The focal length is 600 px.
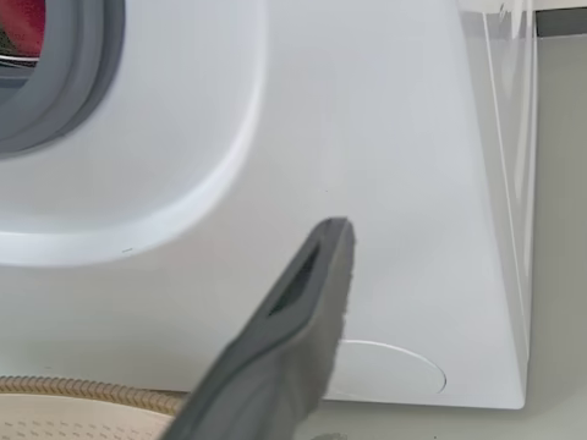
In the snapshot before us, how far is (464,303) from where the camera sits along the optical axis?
0.369 m

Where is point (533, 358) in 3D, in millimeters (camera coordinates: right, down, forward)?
(217, 129, 525)

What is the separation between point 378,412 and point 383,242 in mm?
267

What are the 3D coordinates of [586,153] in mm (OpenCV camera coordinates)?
(345, -81, 662)

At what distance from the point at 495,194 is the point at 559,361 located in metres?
0.284

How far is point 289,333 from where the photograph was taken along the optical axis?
86mm

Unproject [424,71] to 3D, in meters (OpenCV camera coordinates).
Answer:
(0.053, -0.062, 0.242)

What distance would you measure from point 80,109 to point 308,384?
0.302 metres

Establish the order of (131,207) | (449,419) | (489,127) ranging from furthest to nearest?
(449,419)
(131,207)
(489,127)

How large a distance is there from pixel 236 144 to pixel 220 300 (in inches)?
6.08

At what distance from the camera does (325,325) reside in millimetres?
92

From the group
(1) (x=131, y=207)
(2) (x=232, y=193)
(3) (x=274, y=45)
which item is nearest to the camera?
(3) (x=274, y=45)

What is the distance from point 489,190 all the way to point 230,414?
244mm

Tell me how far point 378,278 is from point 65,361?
0.350m

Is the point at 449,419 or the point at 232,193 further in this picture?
the point at 449,419

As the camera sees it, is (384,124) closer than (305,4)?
No

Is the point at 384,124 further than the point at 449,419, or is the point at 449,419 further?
the point at 449,419

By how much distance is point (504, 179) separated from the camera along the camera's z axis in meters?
0.334

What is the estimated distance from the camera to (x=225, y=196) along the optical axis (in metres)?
0.345

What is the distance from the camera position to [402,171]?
291 mm

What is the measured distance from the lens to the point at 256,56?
270 mm

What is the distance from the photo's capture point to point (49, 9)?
0.305 m

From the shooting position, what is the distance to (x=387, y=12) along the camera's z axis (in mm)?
227
